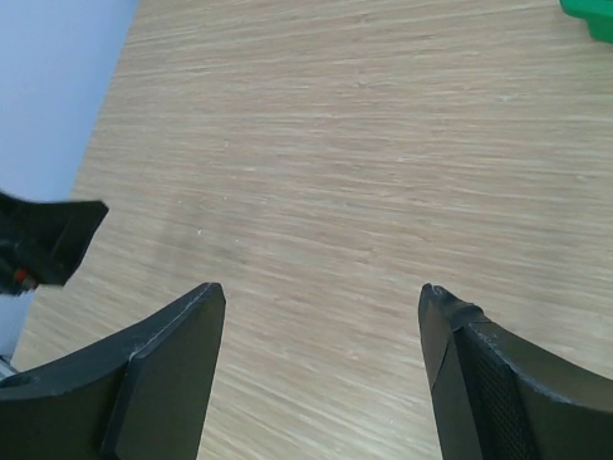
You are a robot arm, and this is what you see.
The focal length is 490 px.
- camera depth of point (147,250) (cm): 64.7
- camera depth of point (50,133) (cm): 83.2
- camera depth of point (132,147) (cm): 73.7
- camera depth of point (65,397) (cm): 6.3
